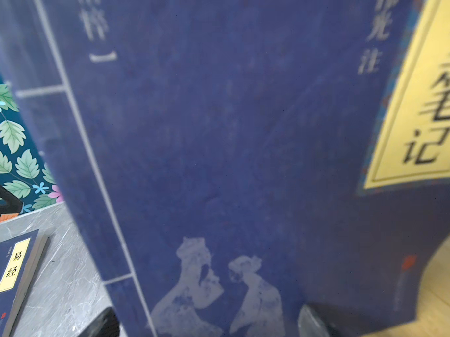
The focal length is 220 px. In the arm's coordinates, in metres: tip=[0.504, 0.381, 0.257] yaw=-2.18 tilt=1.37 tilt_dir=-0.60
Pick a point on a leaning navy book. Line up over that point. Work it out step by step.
Leaning navy book: pixel (217, 153)
Where the gripper would land: (202, 316)
Error right in the picture ≈ 0.006 m
Error up in the picture ≈ 0.007 m
Picture right, in the arm's axes = (cos(yaw), sin(yaw)) = (cos(-2.18), sin(-2.18)) = (-0.572, -0.820)
Picture up, in the arm's axes = (-sin(yaw), cos(yaw)) = (0.820, -0.572)
Move = error right · picture right + error up · picture up = 0.006 · (-0.572, -0.820) + 0.007 · (0.820, -0.572) = (0.002, -0.009) m
Goal = tip + move = (0.504, 0.381) + (0.002, -0.009) = (0.506, 0.372) m
Length of the move = √(0.002² + (-0.009)²) = 0.009 m
Lined up already (within 0.02 m)? 0.009 < 0.02, so yes
